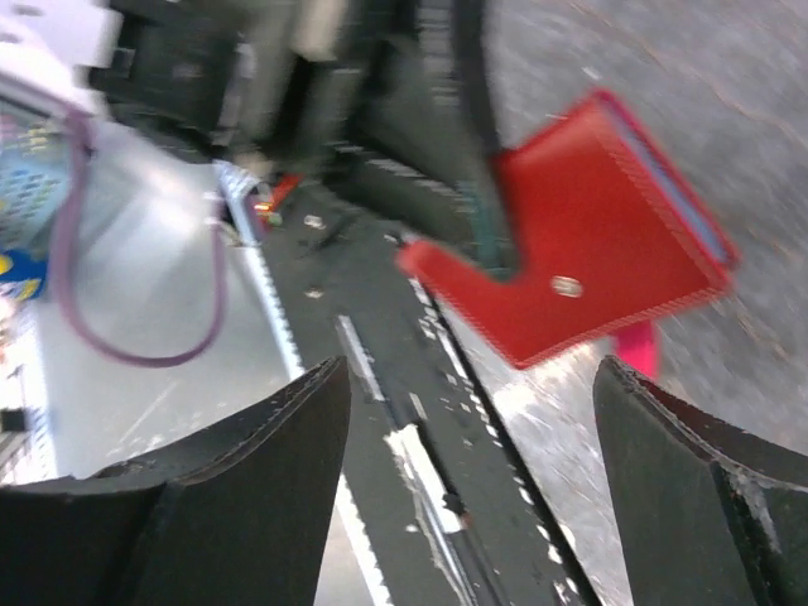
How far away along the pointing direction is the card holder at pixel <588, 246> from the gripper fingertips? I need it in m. Roughly 0.050 metres.
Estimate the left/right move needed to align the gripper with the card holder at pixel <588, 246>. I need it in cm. About 3.9 centimetres right, I think.
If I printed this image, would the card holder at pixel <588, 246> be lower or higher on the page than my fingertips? In the image, the card holder at pixel <588, 246> appears higher than the fingertips.
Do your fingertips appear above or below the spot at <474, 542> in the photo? The fingertips appear above the spot at <474, 542> in the photo.
